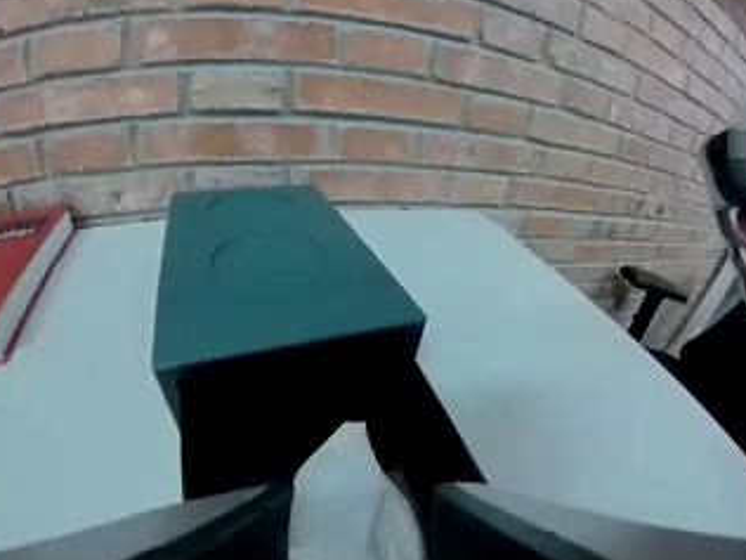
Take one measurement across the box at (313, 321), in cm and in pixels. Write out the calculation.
True span ≈ 14.9 cm
Edges: (155, 351), (415, 302)
Span in the image = √((415 - 155)² + (351 - 302)²) = 265 px
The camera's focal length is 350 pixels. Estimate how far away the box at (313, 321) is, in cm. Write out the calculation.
Depth = focal length · true span / span in the image = 350 · 14.9 / 265 = 19.7 cm
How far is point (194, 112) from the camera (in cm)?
36.7
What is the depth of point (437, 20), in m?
0.369
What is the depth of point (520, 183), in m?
0.559
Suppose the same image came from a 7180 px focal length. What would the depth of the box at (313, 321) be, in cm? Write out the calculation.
Depth = focal length · true span / span in the image = 7180 · 14.9 / 265 = 403.7 cm
